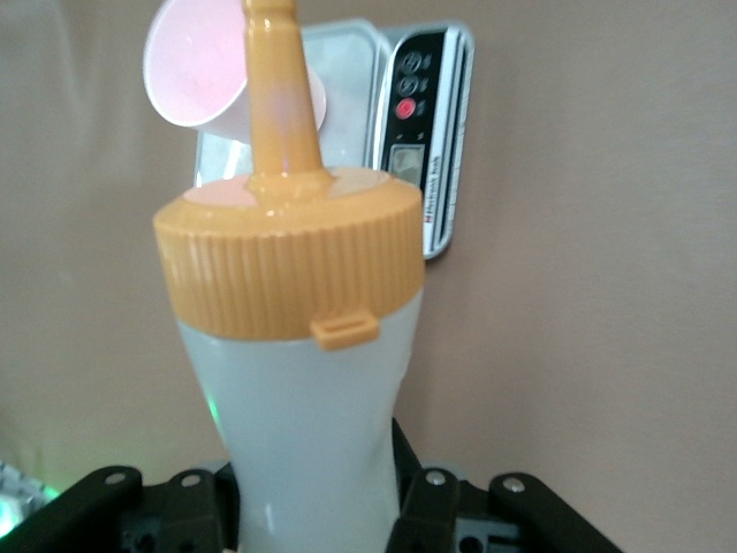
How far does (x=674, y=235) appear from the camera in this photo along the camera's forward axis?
0.24 m

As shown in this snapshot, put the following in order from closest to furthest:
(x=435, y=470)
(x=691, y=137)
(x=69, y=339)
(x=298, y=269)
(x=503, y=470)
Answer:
(x=298, y=269) < (x=435, y=470) < (x=691, y=137) < (x=503, y=470) < (x=69, y=339)

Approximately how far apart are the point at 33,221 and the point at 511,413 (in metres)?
0.54

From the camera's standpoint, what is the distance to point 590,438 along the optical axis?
25.5 centimetres

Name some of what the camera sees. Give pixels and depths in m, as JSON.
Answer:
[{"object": "orange nozzle cap", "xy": [288, 271], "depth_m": 0.077}]

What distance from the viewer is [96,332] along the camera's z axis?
17.60 inches

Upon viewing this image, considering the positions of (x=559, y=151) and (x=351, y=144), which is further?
(x=351, y=144)

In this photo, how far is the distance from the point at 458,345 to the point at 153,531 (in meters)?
0.22

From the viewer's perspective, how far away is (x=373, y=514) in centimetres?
11.5

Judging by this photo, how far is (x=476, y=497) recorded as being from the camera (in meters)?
0.11

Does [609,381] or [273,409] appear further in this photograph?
[609,381]

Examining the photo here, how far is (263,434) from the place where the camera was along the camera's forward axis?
9.7 cm

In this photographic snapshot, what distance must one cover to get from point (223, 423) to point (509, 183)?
23.1 cm

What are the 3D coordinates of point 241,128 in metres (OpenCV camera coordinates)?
(-0.070, -0.081, 0.240)

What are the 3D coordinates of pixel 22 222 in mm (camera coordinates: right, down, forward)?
(-400, -64, 506)

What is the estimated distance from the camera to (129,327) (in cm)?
42.5

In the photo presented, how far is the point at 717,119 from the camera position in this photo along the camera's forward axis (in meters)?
0.23
